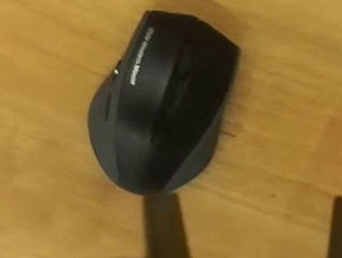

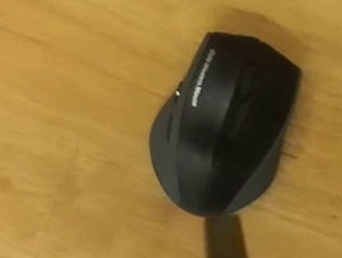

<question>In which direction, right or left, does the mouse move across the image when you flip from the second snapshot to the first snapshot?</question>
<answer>Left</answer>
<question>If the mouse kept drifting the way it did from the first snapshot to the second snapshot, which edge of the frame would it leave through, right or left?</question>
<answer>Right</answer>
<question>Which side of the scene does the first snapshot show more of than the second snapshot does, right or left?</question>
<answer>Right</answer>
